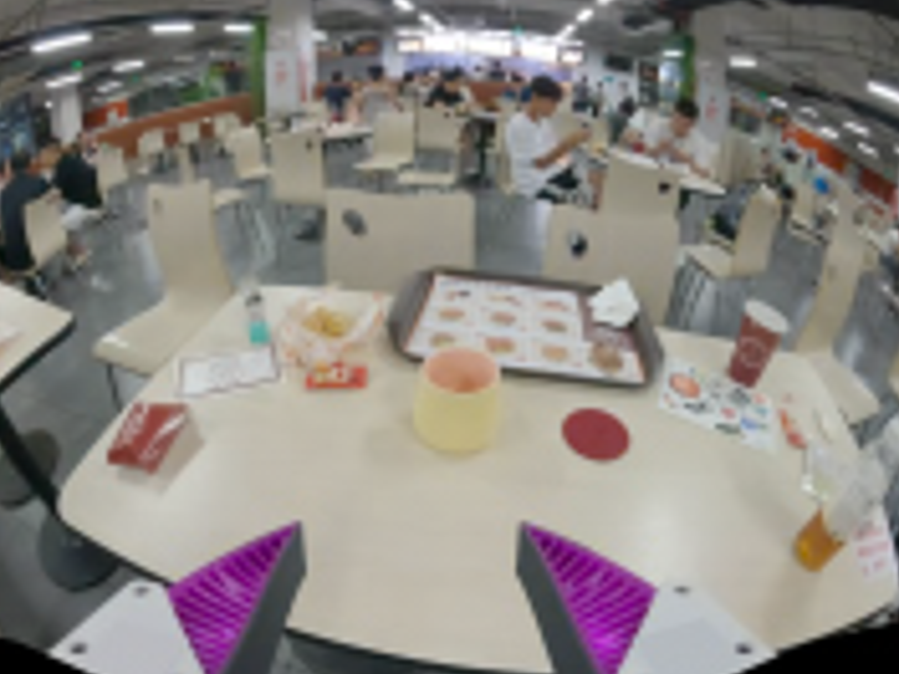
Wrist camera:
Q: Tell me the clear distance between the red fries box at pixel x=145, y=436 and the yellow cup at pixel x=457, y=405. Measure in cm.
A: 29.0
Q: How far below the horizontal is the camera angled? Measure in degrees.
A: 34
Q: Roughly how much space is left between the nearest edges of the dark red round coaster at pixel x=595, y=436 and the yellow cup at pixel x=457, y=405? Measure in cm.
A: 9.0
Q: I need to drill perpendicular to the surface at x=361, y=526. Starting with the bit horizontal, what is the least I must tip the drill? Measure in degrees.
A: 90
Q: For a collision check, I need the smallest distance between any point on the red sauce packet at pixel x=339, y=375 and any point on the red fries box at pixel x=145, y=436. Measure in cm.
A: 17.1
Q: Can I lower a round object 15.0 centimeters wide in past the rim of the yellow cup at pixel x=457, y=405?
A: no
